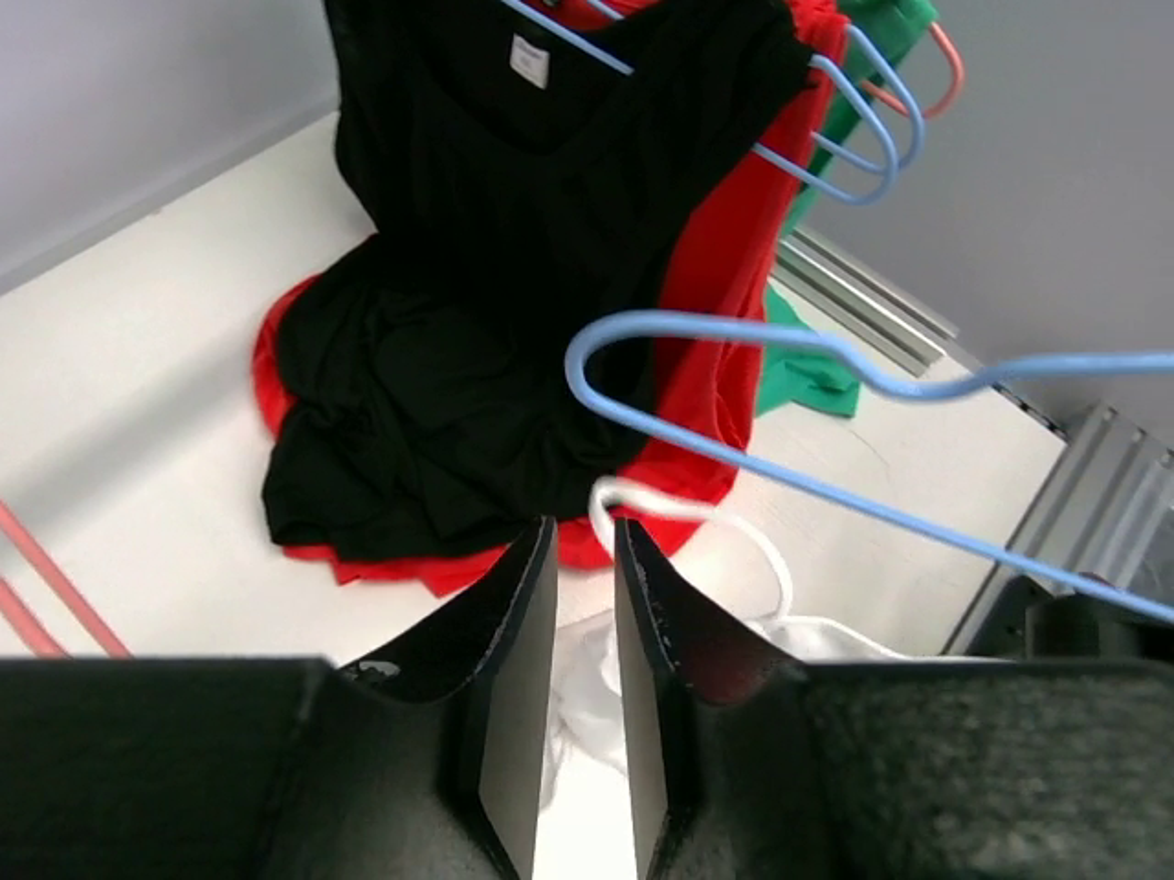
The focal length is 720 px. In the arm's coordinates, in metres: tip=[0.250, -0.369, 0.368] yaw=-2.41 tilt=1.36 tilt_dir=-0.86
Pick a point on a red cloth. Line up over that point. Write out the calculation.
Red cloth: at (723, 255)
Spot straight below the gripper: (525, 724)
Gap right in the image ≈ 0.084 m
Gap up in the image ≈ 0.203 m
Image right, in the arm's axes = (cos(yaw), sin(yaw)) = (cos(-2.41), sin(-2.41)) = (-0.744, -0.668)
Image up, in the arm's axes = (-sin(yaw), cos(yaw)) = (0.668, -0.744)
Move = gap right · image right + gap up · image up = 0.084 · (-0.744, -0.668) + 0.203 · (0.668, -0.744) = (0.073, -0.207) m
New position = tip + move = (0.250, -0.369) + (0.073, -0.207) = (0.323, -0.576) m
Length of the move = √(0.073² + (-0.207)²) = 0.219 m
Lined up already (within 0.02 m)? 0.219 ≥ 0.02, so no
